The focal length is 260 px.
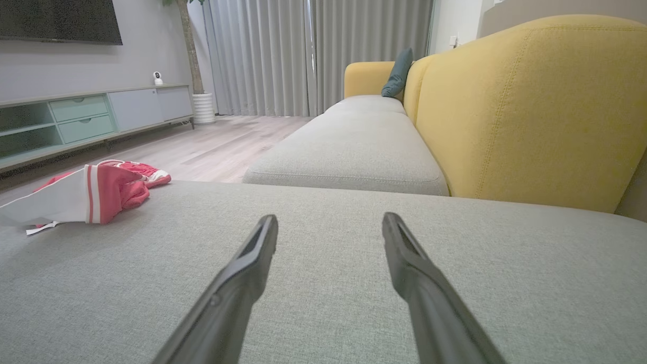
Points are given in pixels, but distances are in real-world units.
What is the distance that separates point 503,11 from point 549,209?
1266mm

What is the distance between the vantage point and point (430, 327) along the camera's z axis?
0.061m

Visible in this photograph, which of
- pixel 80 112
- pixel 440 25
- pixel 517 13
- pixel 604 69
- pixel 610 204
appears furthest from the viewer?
pixel 440 25

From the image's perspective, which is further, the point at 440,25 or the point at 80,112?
the point at 440,25

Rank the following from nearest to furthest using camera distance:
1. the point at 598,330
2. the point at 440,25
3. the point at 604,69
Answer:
the point at 598,330, the point at 604,69, the point at 440,25

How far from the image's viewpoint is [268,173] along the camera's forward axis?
706 mm

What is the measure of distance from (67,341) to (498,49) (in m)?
0.773

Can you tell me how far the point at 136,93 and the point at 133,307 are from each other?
108.77 inches

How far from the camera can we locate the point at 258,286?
3.30 inches

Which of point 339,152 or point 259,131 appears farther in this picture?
point 259,131

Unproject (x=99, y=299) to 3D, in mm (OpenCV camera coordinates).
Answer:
(-223, 116, 245)

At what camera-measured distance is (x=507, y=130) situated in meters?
0.503

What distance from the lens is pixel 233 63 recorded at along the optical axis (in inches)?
154.91

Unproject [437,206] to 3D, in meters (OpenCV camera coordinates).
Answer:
(0.178, 0.039, 0.404)

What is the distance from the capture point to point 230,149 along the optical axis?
2273 mm

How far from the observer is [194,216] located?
1.257 feet

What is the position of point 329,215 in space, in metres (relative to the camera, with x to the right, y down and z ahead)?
(0.008, 0.048, 0.372)

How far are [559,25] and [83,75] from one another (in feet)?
10.199

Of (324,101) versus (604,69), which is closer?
(604,69)

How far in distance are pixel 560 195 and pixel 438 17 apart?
298.2 cm

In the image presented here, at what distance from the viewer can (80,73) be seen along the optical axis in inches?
86.73

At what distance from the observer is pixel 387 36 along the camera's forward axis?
11.280 feet

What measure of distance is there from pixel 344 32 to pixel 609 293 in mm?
3887
